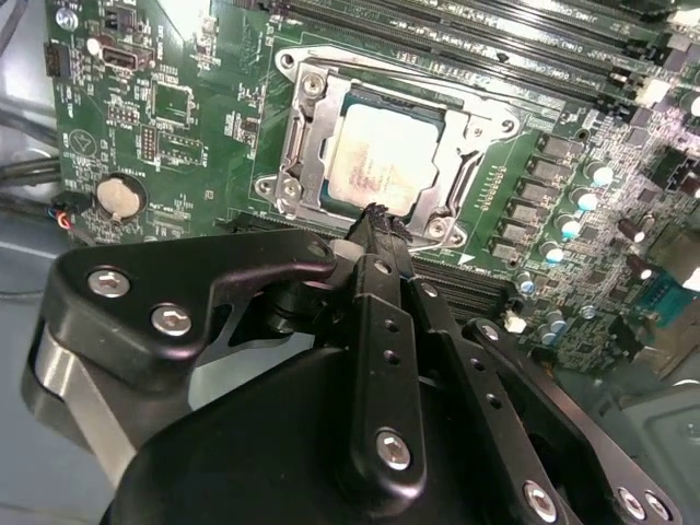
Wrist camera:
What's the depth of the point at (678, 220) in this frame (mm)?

~197mm.

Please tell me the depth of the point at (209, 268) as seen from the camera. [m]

~0.085m.

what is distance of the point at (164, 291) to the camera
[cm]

~7.4cm.

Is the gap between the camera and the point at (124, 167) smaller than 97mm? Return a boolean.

False

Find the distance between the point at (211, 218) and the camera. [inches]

~8.3in.

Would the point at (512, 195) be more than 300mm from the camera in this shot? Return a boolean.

False

